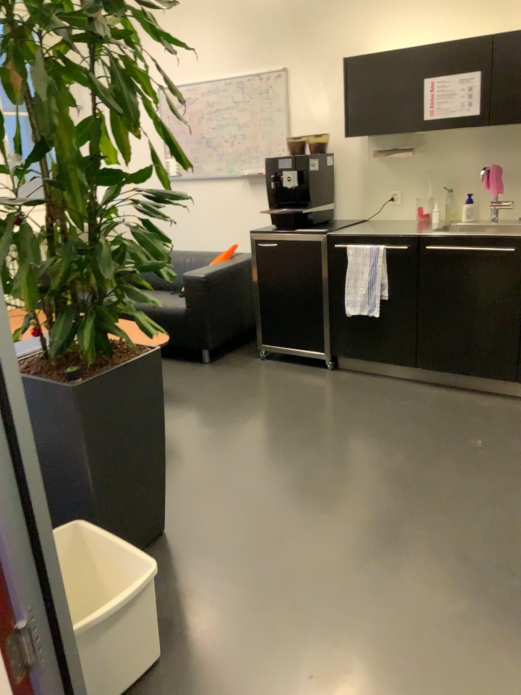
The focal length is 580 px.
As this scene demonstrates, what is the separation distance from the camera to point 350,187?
3.98 m

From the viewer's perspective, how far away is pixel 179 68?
14.1 ft

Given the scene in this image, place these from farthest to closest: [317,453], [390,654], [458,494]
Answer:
[317,453]
[458,494]
[390,654]

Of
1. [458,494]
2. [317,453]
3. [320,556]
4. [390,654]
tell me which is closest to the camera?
[390,654]

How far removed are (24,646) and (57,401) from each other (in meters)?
0.73

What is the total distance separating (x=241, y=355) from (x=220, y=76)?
205 cm

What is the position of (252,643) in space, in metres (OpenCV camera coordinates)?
(-0.02, 0.89, 1.70)

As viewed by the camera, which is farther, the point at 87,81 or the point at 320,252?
the point at 320,252

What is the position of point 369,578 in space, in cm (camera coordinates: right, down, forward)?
(36, 79, 192)

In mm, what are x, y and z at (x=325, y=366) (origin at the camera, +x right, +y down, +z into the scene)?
(432, 173, 3766)

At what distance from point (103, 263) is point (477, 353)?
2260 millimetres

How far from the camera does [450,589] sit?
1.85m

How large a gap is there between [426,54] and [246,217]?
183cm

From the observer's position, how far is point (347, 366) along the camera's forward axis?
3730 millimetres

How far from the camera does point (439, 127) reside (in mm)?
3207

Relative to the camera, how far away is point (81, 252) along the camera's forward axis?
1.72 metres

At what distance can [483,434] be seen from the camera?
2.83 m

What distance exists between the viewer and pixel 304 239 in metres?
3.57

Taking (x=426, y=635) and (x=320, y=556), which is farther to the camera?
(x=320, y=556)

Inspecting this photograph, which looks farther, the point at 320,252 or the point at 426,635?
the point at 320,252

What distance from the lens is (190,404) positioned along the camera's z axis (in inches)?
135

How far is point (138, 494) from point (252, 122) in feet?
10.1

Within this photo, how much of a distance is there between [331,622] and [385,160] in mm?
2918
